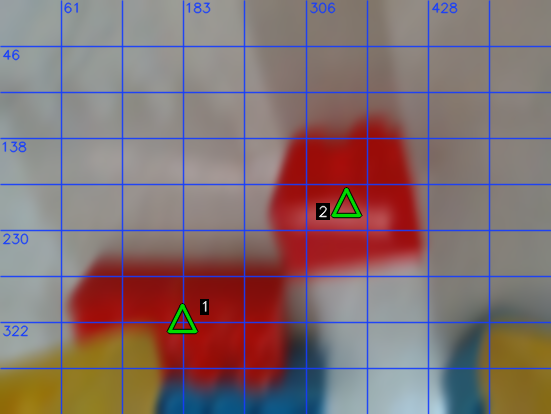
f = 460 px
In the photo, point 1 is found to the left of the gripper.
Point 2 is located 3 cm from the end effector's fingertips.
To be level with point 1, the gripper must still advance 3 cm.
